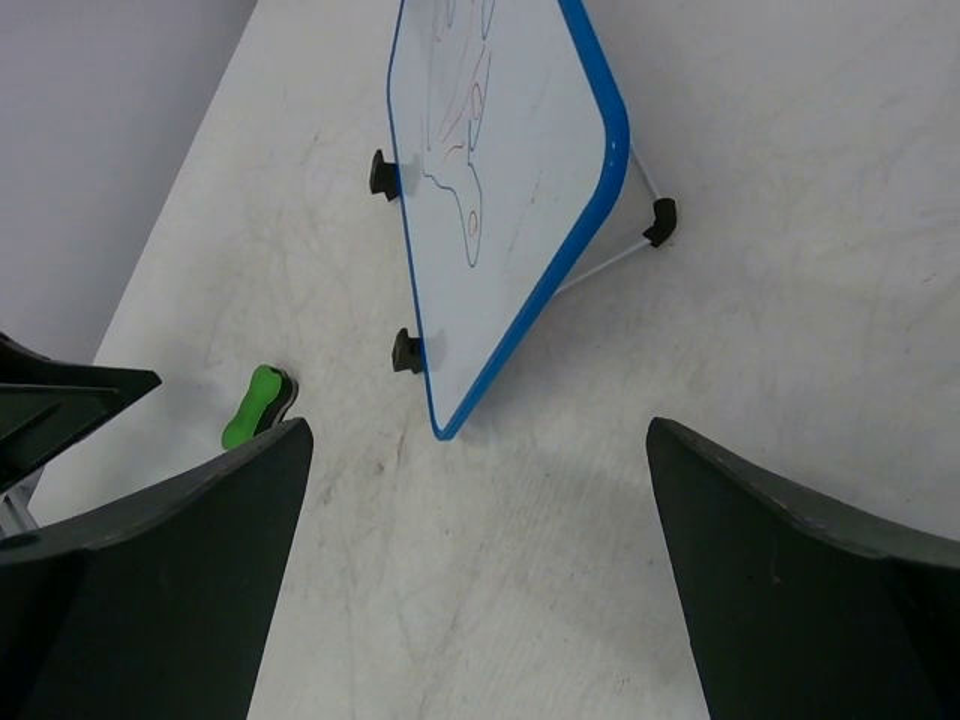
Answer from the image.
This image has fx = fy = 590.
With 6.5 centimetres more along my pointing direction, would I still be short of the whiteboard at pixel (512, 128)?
Yes.
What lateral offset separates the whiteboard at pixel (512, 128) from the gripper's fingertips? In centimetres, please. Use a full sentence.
The lateral offset of the whiteboard at pixel (512, 128) from the gripper fingertips is 1.3 centimetres to the right.
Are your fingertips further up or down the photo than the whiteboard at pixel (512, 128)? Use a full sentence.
In the photo, the fingertips appear further down.
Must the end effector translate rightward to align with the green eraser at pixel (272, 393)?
No.
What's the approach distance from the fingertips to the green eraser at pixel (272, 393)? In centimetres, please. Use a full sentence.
Projected onto the approach axis, the distance from the fingertips to the green eraser at pixel (272, 393) comes to 17.9 centimetres.
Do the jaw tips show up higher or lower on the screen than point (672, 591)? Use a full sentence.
The jaw tips are higher in the photo.
